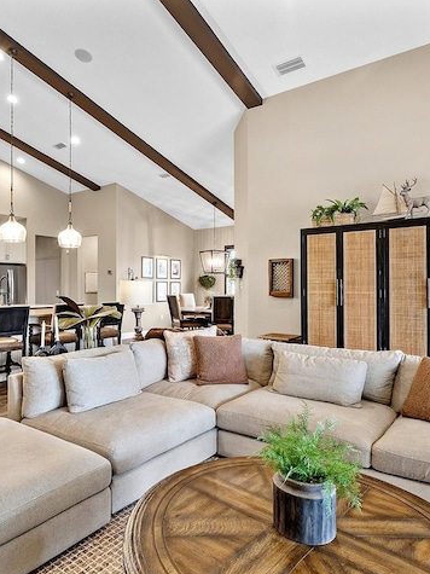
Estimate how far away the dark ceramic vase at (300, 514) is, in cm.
132.8
